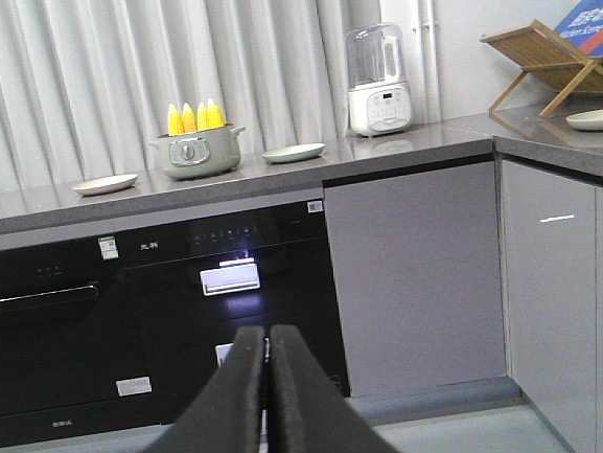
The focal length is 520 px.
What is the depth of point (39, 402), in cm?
159.0
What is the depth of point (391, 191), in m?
1.412
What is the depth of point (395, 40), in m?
1.739
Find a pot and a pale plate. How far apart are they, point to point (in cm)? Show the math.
Pot: at (204, 152), depth ≈ 149.0 cm
Pale plate: at (109, 183), depth ≈ 155.5 cm
Difference across the image ≈ 30.5 cm
Depth difference = 155.5 − 149.0 = 6.5 cm
Distance = √(difference across the image² + depth difference²) = √(30.5² + 6.5²) = 31.2 cm
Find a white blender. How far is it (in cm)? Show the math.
Position in the image: (378, 94)
Opposite edges: (368, 27), (383, 133)
Size in the image = √((383 − 368)² + (133 − 27)²) = 107 px
Physical size ≈ 36.0 cm
Depth = focal length × physical size / size in the image = 520 × 36.0 / 107 = 175.0 cm
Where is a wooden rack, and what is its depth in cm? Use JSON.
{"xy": [543, 54], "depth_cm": 160.3}
